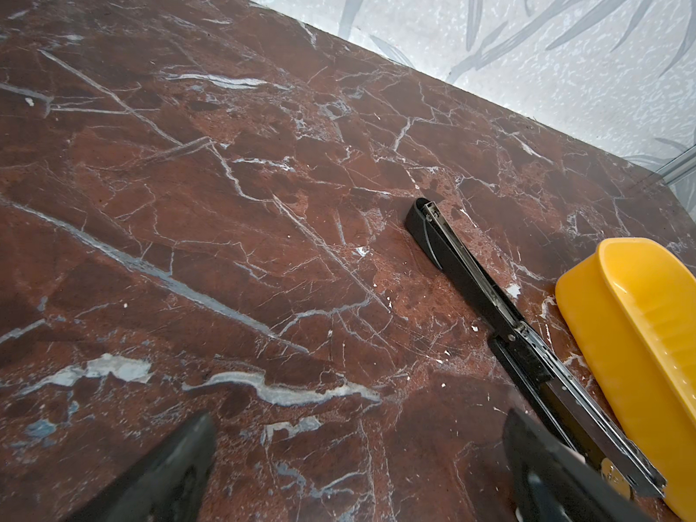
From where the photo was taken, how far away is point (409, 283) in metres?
0.268

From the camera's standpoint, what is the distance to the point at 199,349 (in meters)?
0.191

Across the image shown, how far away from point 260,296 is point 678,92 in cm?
84.6

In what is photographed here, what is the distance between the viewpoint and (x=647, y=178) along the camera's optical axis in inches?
23.84

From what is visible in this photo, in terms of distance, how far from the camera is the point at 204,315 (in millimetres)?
201

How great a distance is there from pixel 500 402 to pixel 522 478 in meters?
0.182

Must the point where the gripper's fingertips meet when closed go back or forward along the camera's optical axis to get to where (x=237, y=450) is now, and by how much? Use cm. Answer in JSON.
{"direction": "forward", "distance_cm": 7.7}

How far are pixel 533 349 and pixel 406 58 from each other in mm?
485

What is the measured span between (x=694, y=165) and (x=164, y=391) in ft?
3.410

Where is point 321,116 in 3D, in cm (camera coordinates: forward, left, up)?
(34.3, 3.0, 15.7)

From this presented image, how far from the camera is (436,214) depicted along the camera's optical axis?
0.928 ft

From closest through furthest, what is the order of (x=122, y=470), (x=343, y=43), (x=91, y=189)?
(x=122, y=470), (x=91, y=189), (x=343, y=43)

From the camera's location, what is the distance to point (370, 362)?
0.724ft

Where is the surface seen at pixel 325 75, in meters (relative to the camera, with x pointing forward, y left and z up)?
(0.387, 0.029, 0.229)

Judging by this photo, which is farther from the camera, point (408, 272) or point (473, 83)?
point (473, 83)

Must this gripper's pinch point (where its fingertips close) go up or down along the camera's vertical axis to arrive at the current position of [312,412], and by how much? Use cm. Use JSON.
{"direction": "down", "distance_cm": 4.2}

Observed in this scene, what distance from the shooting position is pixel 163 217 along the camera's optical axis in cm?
22.4

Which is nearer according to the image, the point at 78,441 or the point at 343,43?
the point at 78,441

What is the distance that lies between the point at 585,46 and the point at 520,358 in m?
0.551

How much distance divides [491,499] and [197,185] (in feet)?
1.026

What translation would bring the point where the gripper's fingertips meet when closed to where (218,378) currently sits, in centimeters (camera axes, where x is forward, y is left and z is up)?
(9.2, 8.3, -1.8)

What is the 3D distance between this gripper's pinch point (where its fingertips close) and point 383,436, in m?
0.124

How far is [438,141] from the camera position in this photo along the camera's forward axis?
1.313 ft

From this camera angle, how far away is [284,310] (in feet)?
0.718

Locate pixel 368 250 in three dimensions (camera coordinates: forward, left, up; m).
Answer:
(0.271, -0.019, 0.009)

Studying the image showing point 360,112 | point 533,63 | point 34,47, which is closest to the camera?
point 34,47

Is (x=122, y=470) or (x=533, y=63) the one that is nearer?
(x=122, y=470)
